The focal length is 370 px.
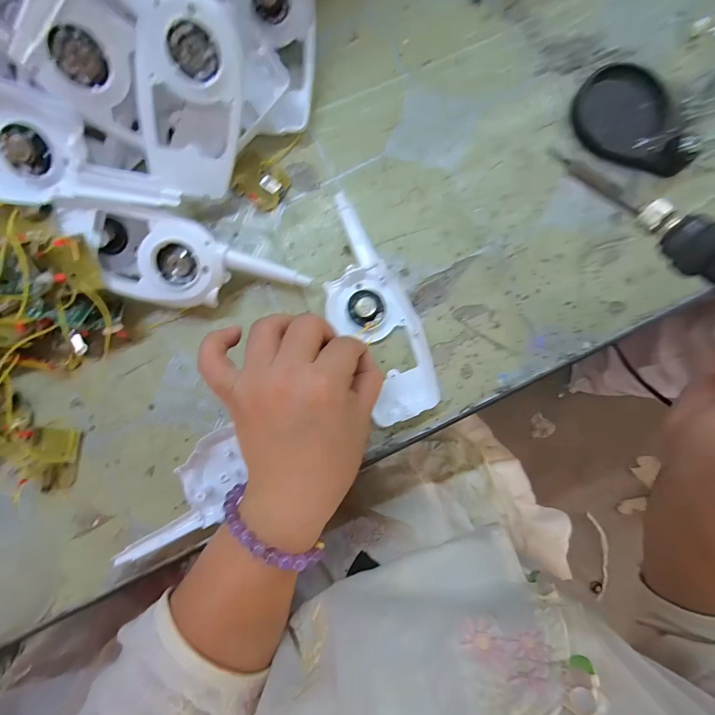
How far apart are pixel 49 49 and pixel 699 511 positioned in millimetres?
446

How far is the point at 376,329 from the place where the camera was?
27.0cm

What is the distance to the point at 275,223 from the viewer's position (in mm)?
283

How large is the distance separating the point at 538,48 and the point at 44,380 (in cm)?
44.7

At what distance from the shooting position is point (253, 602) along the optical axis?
0.746 ft

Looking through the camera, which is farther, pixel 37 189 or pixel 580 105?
pixel 580 105

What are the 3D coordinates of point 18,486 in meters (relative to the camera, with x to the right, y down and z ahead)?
(-0.241, 0.092, 0.264)

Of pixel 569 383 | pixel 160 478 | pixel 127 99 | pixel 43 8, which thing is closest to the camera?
pixel 43 8

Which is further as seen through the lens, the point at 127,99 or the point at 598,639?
the point at 127,99

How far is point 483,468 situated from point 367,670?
8.82 inches

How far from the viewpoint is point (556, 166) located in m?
0.274

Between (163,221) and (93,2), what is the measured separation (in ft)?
0.357

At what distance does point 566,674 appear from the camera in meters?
0.172

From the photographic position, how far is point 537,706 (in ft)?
0.533

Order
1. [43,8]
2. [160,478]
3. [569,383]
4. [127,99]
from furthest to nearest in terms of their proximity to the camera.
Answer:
[569,383], [160,478], [127,99], [43,8]

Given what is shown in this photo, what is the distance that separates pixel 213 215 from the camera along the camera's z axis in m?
0.286

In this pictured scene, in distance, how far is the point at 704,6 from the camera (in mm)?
279

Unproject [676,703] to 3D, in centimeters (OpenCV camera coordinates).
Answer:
(15.3, 16.6, 17.0)

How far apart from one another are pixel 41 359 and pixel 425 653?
0.323 metres

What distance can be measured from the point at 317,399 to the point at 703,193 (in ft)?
1.067

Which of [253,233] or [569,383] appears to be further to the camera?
[569,383]

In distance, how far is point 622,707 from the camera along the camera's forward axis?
16.3 centimetres

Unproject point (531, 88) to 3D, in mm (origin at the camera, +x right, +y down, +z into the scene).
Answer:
(133, -204, 284)
